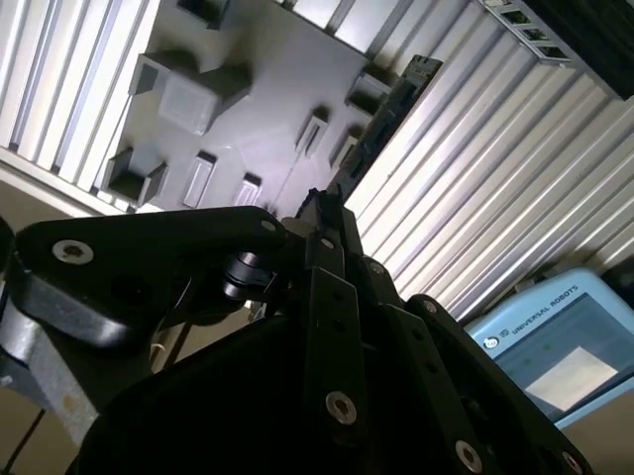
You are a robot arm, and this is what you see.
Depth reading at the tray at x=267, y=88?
341 millimetres from the camera.
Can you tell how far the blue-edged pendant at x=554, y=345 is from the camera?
431 millimetres, roughly.
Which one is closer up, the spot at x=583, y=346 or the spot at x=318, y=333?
Closer: the spot at x=318, y=333
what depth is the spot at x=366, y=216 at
Depth: 403 millimetres.
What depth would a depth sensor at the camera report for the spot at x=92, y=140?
Close to 371 millimetres.
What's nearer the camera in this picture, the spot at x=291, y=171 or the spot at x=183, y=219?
The spot at x=183, y=219, by the look of it.
